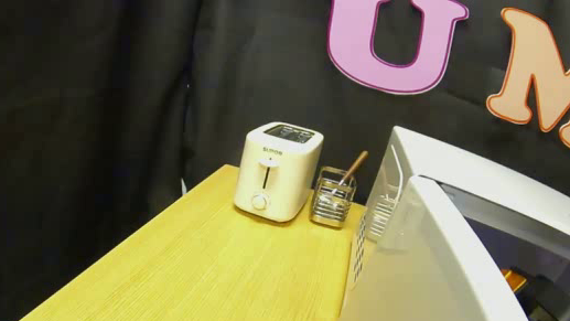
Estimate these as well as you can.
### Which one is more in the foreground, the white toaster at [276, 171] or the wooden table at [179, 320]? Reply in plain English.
Between the white toaster at [276, 171] and the wooden table at [179, 320], the lens is nearest to the wooden table.

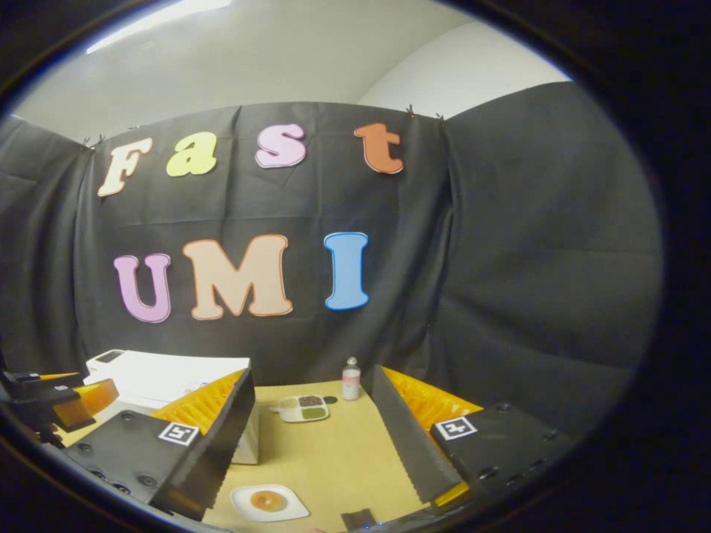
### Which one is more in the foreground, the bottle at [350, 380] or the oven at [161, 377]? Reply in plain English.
Between the bottle at [350, 380] and the oven at [161, 377], the lens is nearest to the oven.

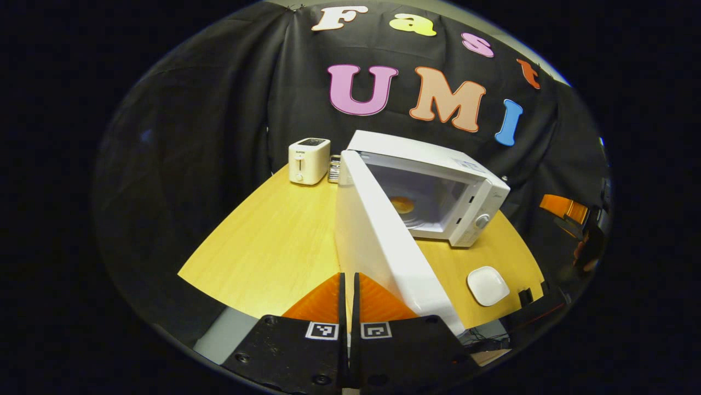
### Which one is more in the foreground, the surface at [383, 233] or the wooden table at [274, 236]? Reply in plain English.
Between the surface at [383, 233] and the wooden table at [274, 236], the lens is nearest to the surface at [383, 233].

